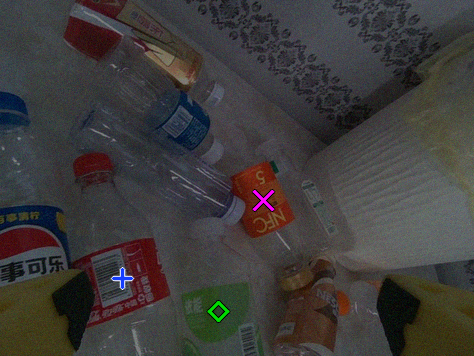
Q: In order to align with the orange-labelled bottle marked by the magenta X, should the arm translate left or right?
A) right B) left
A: A
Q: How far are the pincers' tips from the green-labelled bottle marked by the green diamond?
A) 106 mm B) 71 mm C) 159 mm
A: C
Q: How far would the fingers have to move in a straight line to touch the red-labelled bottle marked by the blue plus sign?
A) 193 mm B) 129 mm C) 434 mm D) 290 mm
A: B
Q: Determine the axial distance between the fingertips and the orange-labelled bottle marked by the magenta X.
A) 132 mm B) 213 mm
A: B
